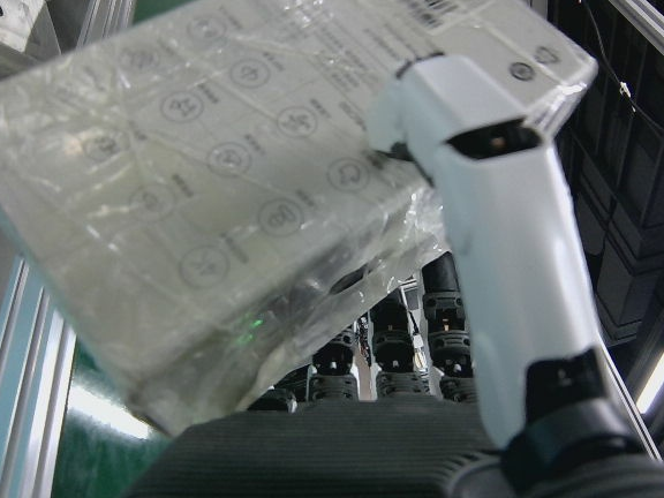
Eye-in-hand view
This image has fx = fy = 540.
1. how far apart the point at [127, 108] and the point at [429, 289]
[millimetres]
It comes to 122 millimetres.
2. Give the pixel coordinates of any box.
[261, 180]
